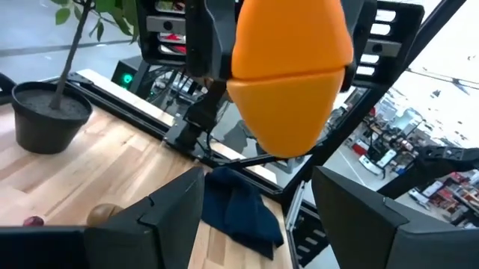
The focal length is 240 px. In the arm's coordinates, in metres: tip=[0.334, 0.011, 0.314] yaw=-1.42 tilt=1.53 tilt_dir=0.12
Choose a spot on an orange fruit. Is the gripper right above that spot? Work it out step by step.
Orange fruit: at (291, 75)
Spot straight below the gripper: (263, 178)
Gap right in the image ≈ -0.017 m (as if seen from straight overhead; perspective puts the point's pixel right of the landing spot)
Gap up in the image ≈ -0.004 m
Image right, in the arm's axes = (cos(yaw), sin(yaw)) = (cos(-1.42), sin(-1.42)) = (0.150, -0.989)
Image up, in the arm's axes = (-sin(yaw), cos(yaw)) = (0.989, 0.150)
Move = gap right · image right + gap up · image up = -0.017 · (0.150, -0.989) + (-0.004) · (0.989, 0.150) = (-0.007, 0.016) m
New position = tip + move = (0.334, 0.011) + (-0.007, 0.016) = (0.327, 0.027) m
Distance to move = √((-0.007)² + 0.016²) = 0.017 m
Lined up (within 0.02 m)? 0.017 < 0.02, so yes
